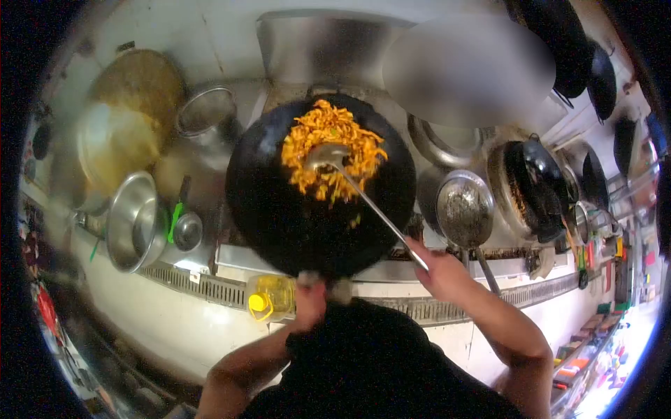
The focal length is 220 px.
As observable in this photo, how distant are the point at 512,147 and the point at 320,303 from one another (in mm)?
1146

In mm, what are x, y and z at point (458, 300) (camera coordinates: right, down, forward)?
(188, 155, 301)

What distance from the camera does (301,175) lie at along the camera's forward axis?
2.053 feet

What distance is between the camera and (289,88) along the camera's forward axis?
2.941 feet

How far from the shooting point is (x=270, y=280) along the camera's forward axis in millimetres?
1244

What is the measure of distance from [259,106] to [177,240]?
67.2cm

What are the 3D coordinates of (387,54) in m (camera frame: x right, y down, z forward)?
(0.270, -1.013, 1.133)

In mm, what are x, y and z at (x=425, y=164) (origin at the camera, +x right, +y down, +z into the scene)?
(322, -178, 831)

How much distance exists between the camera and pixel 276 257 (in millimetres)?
638

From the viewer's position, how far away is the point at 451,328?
1257mm

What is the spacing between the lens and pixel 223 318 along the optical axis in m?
1.105

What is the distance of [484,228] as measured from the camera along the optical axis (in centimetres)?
67.4

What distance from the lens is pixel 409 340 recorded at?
15.92 inches

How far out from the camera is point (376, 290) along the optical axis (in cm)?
135.1

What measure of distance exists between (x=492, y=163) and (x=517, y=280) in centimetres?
143.8

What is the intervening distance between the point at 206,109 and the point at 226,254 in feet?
1.803

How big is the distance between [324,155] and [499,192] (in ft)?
2.587
